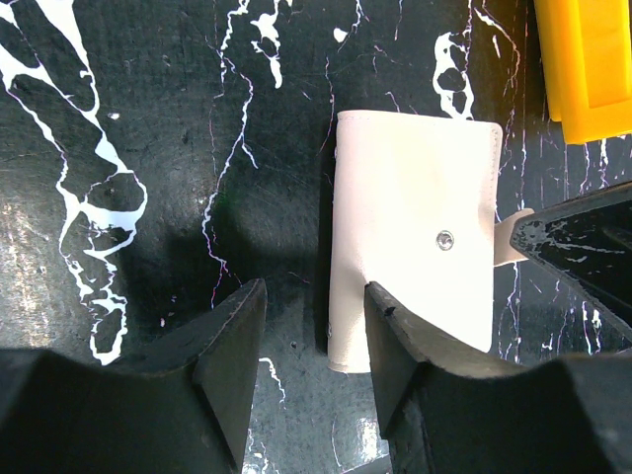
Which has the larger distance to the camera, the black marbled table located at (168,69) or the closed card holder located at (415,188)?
That would be the closed card holder.

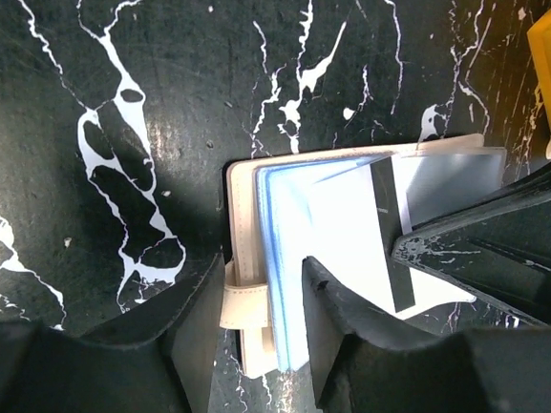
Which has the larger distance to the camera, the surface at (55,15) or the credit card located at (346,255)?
That would be the credit card located at (346,255).

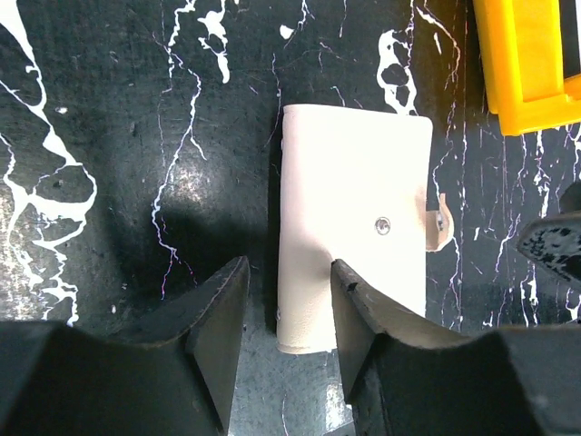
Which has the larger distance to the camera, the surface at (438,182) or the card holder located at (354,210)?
That would be the surface at (438,182).

